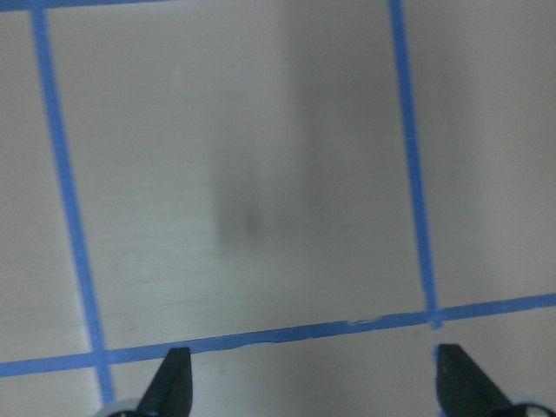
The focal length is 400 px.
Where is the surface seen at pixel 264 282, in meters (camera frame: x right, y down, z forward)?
(-0.011, 0.051, 0.285)

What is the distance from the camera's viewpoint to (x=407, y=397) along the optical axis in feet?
0.985

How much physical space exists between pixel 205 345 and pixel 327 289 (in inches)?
3.72

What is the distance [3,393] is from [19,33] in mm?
241

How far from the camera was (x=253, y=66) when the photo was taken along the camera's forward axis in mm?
275

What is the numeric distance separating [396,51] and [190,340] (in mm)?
250

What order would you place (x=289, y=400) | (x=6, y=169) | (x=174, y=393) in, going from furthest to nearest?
(x=289, y=400)
(x=6, y=169)
(x=174, y=393)

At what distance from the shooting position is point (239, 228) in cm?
28.1

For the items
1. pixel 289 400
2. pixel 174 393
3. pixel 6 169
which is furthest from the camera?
pixel 289 400

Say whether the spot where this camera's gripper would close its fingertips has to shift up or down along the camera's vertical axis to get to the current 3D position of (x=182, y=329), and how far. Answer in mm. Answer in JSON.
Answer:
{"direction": "down", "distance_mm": 26}

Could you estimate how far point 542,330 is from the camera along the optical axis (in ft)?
1.007

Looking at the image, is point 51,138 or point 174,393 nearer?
point 174,393

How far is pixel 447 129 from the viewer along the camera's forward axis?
291mm

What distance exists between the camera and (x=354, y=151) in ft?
0.936

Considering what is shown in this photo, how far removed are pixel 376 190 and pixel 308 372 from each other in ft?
0.460

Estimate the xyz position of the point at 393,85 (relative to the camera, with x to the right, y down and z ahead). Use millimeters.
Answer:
(80, -88, 285)

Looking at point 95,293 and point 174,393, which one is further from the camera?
point 95,293

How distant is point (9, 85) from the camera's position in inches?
10.31

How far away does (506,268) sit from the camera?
0.301 m

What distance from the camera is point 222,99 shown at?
0.901 feet

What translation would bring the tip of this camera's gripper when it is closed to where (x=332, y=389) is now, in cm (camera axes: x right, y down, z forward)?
(2.6, 7.4, 13.4)

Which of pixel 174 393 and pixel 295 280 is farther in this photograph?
pixel 295 280

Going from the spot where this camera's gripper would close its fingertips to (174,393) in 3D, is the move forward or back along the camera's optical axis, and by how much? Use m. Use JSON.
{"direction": "back", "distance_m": 0.036}

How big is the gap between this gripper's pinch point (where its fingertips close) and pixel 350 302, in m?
0.137

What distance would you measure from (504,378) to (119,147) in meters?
0.329

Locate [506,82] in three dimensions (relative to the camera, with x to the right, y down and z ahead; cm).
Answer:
(16.4, -9.3, 29.2)

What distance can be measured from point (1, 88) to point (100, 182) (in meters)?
0.087
